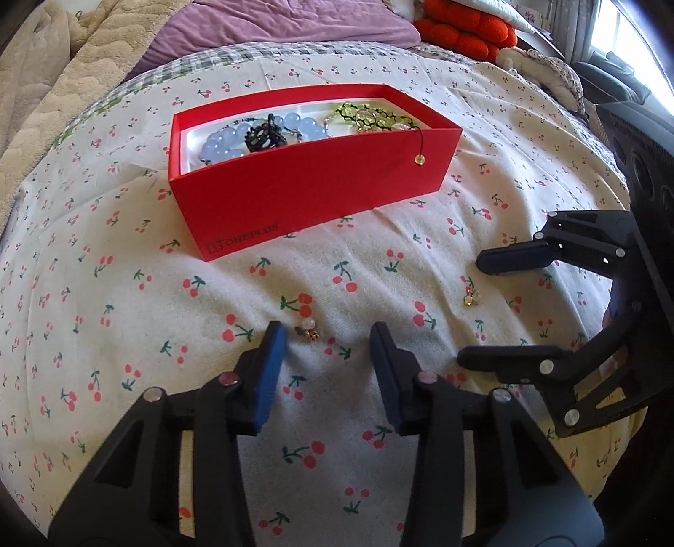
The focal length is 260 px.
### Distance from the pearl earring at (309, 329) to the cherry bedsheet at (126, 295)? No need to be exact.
10 centimeters.

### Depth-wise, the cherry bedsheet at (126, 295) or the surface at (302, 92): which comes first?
The cherry bedsheet at (126, 295).

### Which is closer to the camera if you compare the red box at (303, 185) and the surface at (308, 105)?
The red box at (303, 185).

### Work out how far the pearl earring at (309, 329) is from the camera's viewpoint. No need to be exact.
12 centimeters.

